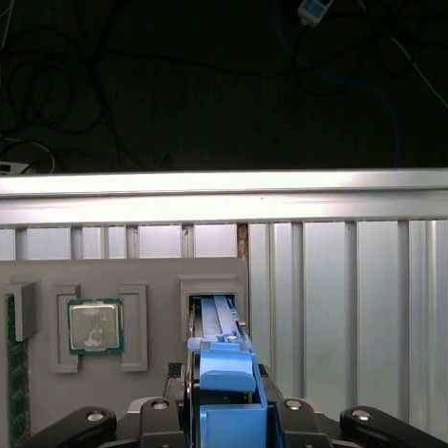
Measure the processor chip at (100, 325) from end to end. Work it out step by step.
True size ≈ 3.5 cm
Endpoints: (69, 327), (122, 325)
Apparent size = √((122 − 69)² + (327 − 325)²) = 53 px
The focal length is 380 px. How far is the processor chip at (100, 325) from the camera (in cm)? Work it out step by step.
Distance from the camera = focal length × true size ÷ apparent size = 380 × 3.5 ÷ 53 = 25.1 cm
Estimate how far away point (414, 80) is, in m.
1.11
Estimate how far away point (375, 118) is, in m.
1.11
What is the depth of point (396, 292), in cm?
27.8
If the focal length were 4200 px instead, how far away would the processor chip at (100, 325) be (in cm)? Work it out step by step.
Distance from the camera = focal length × true size ÷ apparent size = 4200 × 3.5 ÷ 53 = 277.4 cm
